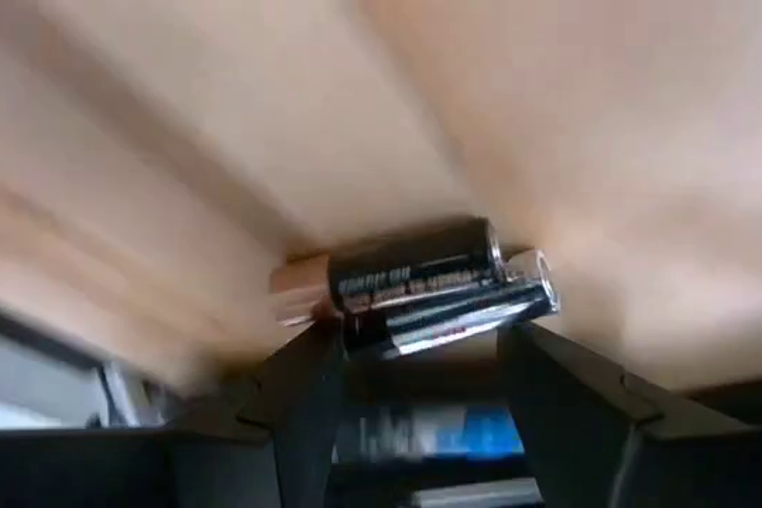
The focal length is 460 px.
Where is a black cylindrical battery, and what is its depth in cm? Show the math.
Position in the image: (443, 261)
Opposite edges: (330, 287), (499, 247)
Size in the image = √((499 - 330)² + (287 - 247)²) = 174 px
Real size ≈ 3.5 cm
Depth = focal length · real size / size in the image = 460 · 3.5 / 174 = 9.3 cm
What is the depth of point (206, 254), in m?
0.106
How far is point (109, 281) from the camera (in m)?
0.116
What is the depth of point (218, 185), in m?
0.089
